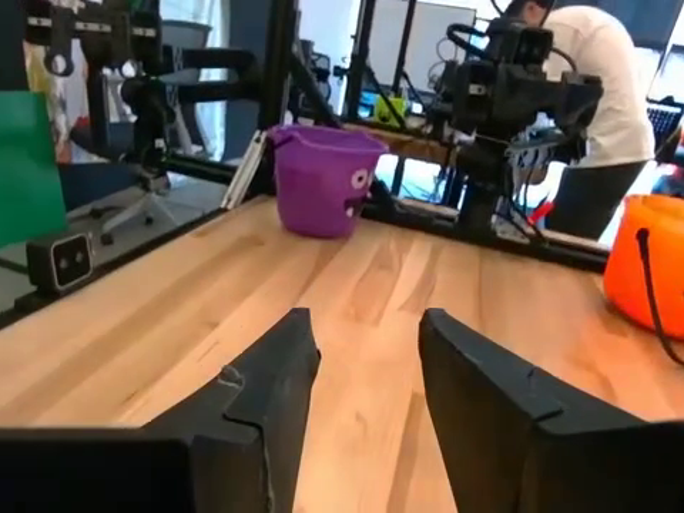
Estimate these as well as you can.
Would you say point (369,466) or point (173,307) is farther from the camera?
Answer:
point (173,307)
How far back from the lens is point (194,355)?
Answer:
0.370 meters
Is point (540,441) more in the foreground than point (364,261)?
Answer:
yep
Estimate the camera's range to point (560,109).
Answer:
0.526 meters
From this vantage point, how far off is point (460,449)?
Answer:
0.084 meters
